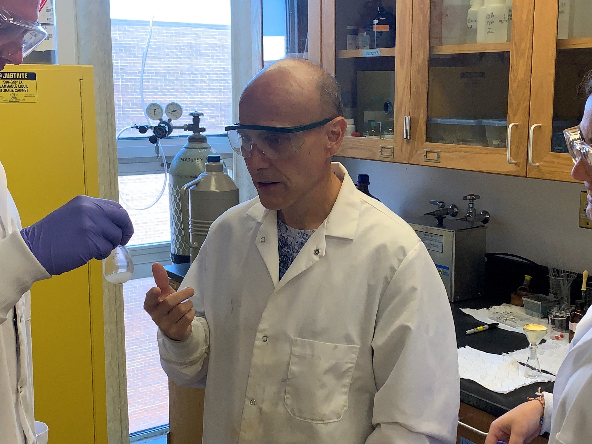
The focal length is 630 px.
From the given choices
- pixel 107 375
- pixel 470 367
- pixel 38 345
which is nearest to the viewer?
pixel 470 367

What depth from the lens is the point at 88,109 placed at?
2155 mm

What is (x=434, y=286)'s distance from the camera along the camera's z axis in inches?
52.6

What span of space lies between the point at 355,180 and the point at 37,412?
1656mm

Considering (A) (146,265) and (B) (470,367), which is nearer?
(B) (470,367)

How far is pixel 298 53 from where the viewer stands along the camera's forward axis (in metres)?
2.64

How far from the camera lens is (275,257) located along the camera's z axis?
1.43 metres

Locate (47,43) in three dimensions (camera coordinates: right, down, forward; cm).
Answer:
(-92, -66, 225)

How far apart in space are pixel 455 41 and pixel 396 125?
0.35m

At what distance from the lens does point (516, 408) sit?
1383 mm

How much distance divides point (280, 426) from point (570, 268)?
1.35 m

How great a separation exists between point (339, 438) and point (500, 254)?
1318 millimetres

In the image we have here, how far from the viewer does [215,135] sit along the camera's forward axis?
323cm

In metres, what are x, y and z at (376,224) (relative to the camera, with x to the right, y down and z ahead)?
(0.18, 0.00, 1.39)

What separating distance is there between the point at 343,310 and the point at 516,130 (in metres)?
0.91

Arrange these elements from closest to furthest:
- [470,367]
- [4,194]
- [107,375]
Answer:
[4,194]
[470,367]
[107,375]

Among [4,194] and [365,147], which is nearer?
[4,194]

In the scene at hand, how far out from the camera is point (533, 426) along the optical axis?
1366 mm

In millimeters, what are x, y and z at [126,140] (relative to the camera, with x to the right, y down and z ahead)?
(-819, -394, 2992)

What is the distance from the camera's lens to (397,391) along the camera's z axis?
1248 millimetres

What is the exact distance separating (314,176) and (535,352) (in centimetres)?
88

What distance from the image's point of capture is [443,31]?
6.96 feet

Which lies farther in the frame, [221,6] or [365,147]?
[221,6]
